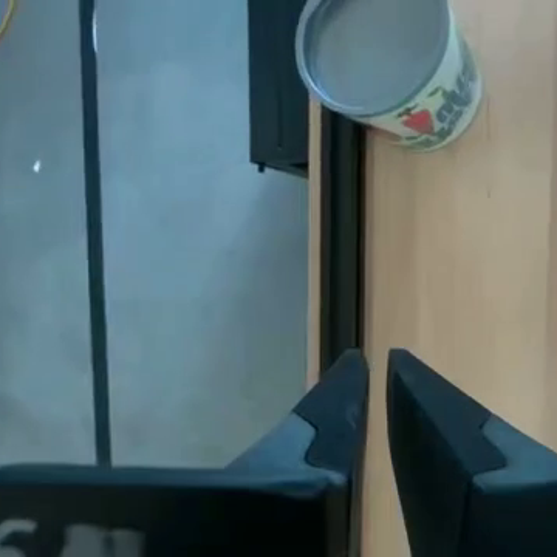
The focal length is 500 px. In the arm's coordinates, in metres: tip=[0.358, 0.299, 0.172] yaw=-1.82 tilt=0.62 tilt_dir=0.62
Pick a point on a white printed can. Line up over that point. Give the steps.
White printed can: pixel (427, 121)
Going straight down, the gripper lands at: (506, 329)
Error right in the picture ≈ -0.023 m
Error up in the picture ≈ 0.095 m
Picture right, in the arm's axes = (cos(yaw), sin(yaw)) = (cos(-1.82), sin(-1.82)) = (-0.247, -0.969)
Picture up, in the arm's axes = (-sin(yaw), cos(yaw)) = (0.969, -0.247)
Move = error right · picture right + error up · picture up = -0.023 · (-0.247, -0.969) + 0.095 · (0.969, -0.247) = (0.098, -0.001) m
New position = tip + move = (0.358, 0.299) + (0.098, -0.001) = (0.456, 0.298) m
Length of the move = √(0.098² + (-0.001)²) = 0.098 m
Already lined up (within 0.02 m)? 0.098 ≥ 0.02, so no
